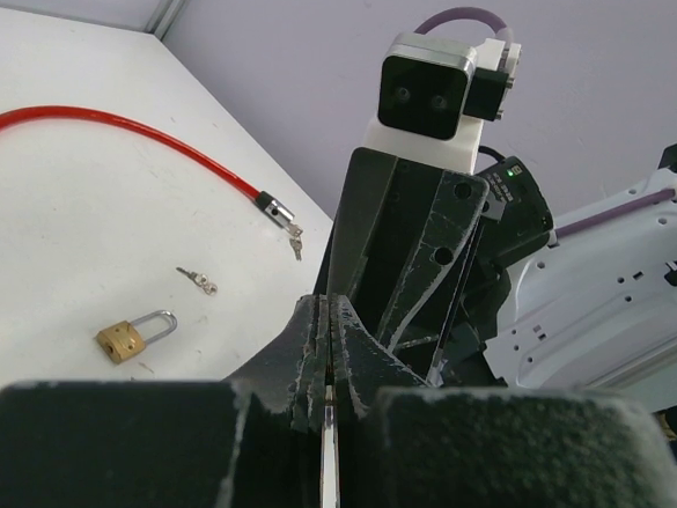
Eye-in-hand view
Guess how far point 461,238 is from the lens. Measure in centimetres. From where the picture was taken, point 461,238 is about 19.8 cm away.
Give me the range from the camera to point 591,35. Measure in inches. Relative to the camera, point 591,35 sits at a depth of 25.5 in.
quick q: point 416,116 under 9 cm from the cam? Nope
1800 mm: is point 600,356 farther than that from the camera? Nope
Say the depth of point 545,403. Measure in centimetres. The distance between the lens and point 545,403 is 3.4 cm.
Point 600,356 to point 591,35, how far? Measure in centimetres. In the real scene, point 600,356 and point 591,35 are separated by 48.4 cm, point to point.
